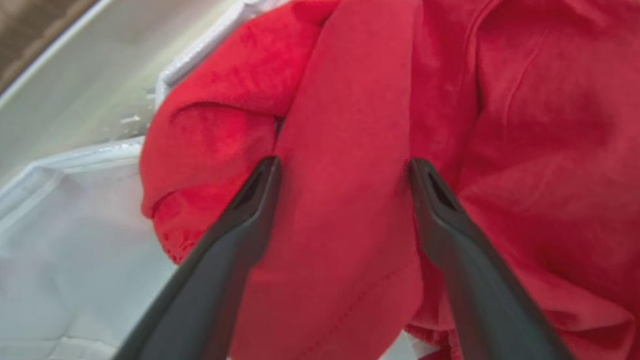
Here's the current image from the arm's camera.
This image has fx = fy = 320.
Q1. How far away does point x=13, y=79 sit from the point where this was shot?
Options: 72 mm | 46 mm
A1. 72 mm

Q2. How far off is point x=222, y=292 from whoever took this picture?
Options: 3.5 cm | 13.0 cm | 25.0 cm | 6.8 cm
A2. 6.8 cm

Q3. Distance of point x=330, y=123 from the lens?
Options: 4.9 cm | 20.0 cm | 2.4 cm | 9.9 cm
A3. 9.9 cm

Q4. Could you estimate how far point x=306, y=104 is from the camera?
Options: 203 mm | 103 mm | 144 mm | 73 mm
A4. 103 mm

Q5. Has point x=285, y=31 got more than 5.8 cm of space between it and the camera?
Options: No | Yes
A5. Yes

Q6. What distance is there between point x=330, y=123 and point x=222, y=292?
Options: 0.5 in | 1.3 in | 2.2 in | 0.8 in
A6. 2.2 in

